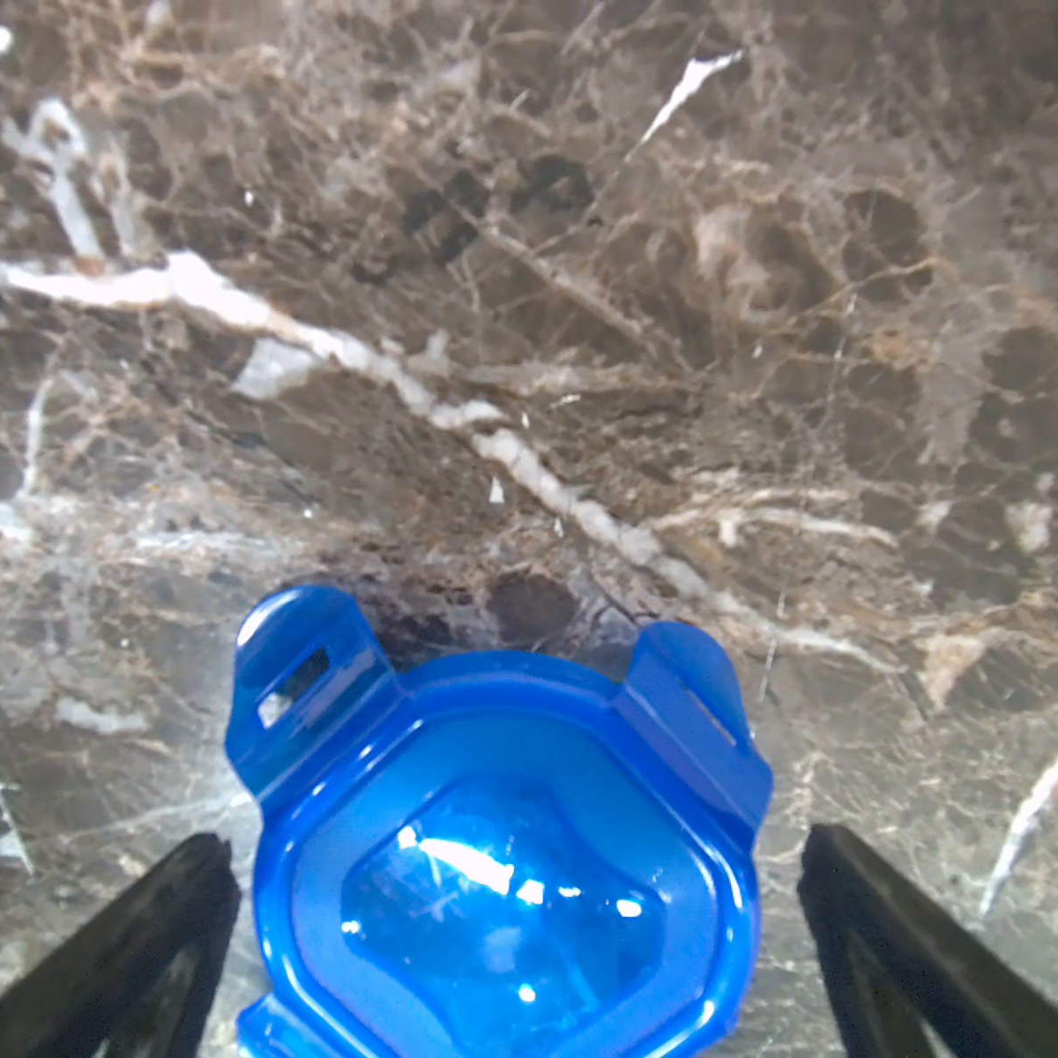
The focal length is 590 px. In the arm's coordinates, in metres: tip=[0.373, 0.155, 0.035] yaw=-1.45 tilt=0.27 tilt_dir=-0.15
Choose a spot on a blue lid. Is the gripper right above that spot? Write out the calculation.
Blue lid: pixel (510, 897)
Where the gripper would land: (520, 863)
Gap right in the picture ≈ -0.002 m
Gap up in the picture ≈ -0.005 m
Picture right, in the arm's axes = (cos(yaw), sin(yaw)) = (cos(-1.45), sin(-1.45)) = (0.121, -0.993)
Picture up, in the arm's axes = (-sin(yaw), cos(yaw)) = (0.993, 0.121)
Move = gap right × picture right + gap up × picture up = -0.002 × (0.121, -0.993) + (-0.005) × (0.993, 0.121) = (-0.005, 0.001) m
Goal = tip + move = (0.373, 0.155) + (-0.005, 0.001) = (0.368, 0.156) m
Length of the move = √((-0.005)² + 0.001²) = 0.005 m
Lined up (within 0.02 m)? 0.005 < 0.02, so yes
